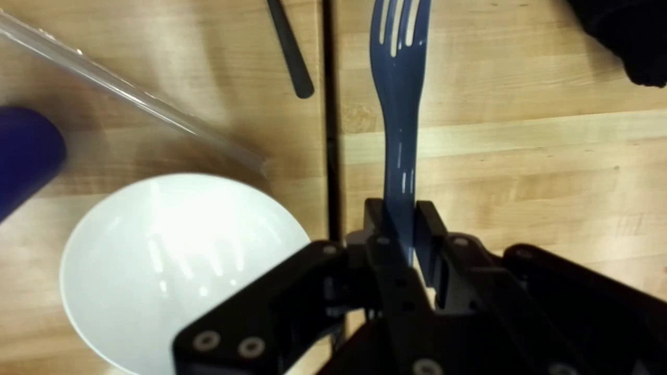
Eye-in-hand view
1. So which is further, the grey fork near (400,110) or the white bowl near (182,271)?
The white bowl
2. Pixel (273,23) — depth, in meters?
0.282 meters
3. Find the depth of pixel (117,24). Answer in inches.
10.6 inches
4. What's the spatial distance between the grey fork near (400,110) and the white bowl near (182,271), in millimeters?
243 millimeters
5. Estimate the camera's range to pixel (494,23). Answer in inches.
12.0 inches
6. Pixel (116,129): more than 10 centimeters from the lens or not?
Yep
